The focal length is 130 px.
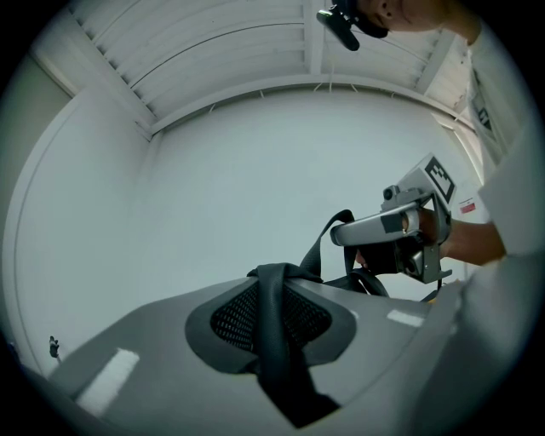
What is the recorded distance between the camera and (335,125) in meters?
0.93

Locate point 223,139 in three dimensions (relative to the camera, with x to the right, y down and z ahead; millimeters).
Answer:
(-434, -694, 1018)

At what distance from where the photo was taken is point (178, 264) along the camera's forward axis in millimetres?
759

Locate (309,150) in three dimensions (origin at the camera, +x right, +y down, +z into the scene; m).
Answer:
(0.283, -0.494, 0.881)

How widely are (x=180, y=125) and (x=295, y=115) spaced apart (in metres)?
1.40

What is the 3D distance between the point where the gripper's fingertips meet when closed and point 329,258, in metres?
0.66

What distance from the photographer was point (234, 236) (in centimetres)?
77.0

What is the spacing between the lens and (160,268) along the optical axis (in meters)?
0.76

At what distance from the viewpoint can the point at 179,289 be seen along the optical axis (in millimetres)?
713

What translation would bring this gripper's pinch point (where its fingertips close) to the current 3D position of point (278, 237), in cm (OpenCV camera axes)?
(2.9, 7.0, 63.0)

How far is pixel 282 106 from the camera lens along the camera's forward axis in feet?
3.48

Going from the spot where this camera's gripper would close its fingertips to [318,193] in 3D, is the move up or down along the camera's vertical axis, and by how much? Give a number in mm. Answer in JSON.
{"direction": "up", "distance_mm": 196}

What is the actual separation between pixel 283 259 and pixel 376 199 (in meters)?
0.74

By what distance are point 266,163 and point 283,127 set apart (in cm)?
41.4

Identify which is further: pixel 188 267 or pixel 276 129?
pixel 276 129

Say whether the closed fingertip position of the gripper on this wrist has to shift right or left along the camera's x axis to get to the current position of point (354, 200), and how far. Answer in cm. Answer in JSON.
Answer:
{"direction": "right", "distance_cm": 53.0}

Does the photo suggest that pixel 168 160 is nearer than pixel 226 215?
No

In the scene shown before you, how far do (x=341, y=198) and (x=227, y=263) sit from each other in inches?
32.05

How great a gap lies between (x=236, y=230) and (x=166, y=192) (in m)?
0.78

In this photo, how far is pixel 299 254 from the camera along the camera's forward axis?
699 mm

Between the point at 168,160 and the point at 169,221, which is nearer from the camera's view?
the point at 169,221

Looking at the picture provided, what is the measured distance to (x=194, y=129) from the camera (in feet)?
3.74

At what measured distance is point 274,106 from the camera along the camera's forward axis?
107.5 centimetres

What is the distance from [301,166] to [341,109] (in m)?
0.91

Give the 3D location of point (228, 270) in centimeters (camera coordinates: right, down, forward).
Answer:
(-25.8, 32.7, 71.7)
